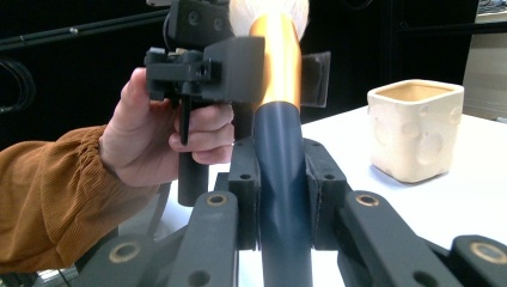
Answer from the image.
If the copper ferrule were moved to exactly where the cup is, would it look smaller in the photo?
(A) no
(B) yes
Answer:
B
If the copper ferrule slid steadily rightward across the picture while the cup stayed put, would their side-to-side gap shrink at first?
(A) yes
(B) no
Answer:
A
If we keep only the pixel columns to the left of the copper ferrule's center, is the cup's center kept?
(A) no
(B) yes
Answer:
A
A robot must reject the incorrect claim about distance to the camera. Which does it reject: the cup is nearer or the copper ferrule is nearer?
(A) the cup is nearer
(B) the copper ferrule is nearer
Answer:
A
